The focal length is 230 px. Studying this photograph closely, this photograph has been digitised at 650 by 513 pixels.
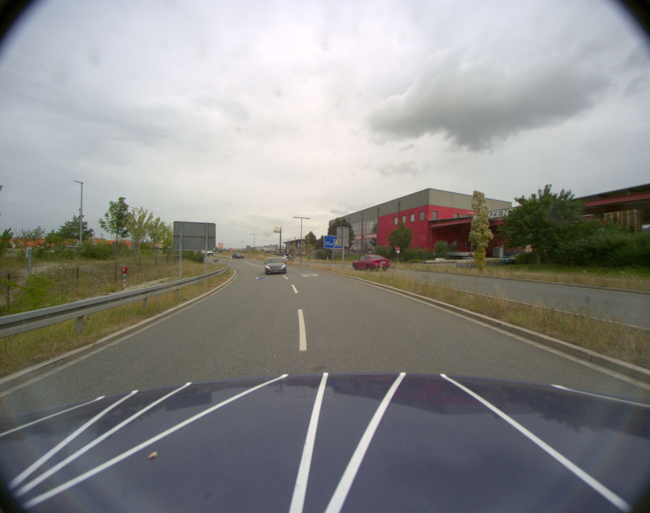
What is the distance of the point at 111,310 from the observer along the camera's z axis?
5.36 metres

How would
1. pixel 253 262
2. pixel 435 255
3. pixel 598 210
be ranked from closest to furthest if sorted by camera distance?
pixel 598 210 → pixel 435 255 → pixel 253 262

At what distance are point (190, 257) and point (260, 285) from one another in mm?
26806

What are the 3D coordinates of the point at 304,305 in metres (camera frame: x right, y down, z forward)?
(-0.73, 1.57, 7.65)

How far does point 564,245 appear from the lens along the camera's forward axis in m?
16.5

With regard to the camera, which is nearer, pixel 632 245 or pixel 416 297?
pixel 416 297

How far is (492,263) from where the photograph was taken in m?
22.4

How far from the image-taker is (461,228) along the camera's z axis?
1472 inches

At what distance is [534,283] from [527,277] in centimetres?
98

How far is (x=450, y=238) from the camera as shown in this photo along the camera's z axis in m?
38.8

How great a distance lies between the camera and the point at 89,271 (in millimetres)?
14218

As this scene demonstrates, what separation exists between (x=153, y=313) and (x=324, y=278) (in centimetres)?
1056

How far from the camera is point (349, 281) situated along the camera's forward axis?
1365 cm

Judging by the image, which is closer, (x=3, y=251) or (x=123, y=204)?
(x=3, y=251)

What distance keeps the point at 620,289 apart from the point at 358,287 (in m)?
9.41

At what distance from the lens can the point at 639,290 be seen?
7552mm

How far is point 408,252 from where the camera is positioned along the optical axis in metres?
35.1

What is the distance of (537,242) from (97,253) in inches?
1482

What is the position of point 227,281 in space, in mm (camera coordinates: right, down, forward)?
(-6784, 1524, 15672)

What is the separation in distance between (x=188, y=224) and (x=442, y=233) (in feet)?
120

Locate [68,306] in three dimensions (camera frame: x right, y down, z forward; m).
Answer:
(-8.47, 1.57, 7.50)

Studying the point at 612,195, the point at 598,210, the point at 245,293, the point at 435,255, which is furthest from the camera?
the point at 435,255
